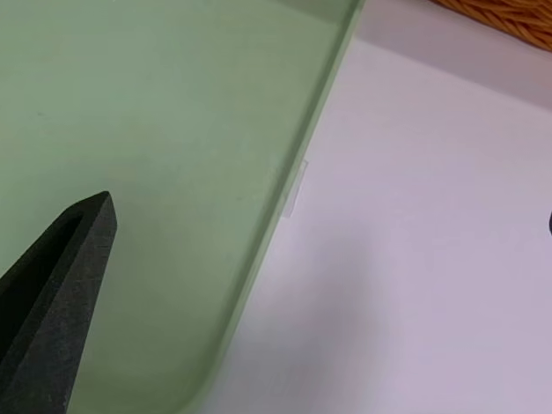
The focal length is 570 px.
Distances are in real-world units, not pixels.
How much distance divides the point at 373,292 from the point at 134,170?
0.114 m

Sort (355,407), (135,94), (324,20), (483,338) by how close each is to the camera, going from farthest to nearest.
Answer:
(324,20) → (135,94) → (483,338) → (355,407)

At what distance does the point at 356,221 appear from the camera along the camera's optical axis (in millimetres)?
251

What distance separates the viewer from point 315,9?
303mm

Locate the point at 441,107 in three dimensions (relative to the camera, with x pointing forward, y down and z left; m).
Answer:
(0.288, -0.049, -0.083)

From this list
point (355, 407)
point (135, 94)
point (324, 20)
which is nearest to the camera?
point (355, 407)

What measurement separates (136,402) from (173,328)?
0.030 metres

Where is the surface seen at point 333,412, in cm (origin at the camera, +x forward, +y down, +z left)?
(21.2, 7.8, -2.2)

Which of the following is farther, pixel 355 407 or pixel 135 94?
pixel 135 94

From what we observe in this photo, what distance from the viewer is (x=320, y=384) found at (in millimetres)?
217

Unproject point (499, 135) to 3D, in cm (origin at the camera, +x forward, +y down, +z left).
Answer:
(28.5, -3.5, -11.1)

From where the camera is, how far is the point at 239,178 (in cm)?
25.1

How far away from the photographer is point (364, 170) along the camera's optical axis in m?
0.264

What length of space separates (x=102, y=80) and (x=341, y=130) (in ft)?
0.369

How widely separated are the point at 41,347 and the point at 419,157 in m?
0.221

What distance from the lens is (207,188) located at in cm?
24.7

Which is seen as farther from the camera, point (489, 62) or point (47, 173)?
point (489, 62)

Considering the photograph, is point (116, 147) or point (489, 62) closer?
point (116, 147)

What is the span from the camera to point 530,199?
0.270 m

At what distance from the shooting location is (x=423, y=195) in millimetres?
262

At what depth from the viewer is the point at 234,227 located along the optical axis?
0.786 feet

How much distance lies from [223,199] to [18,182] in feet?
0.276

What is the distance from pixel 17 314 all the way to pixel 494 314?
0.206m
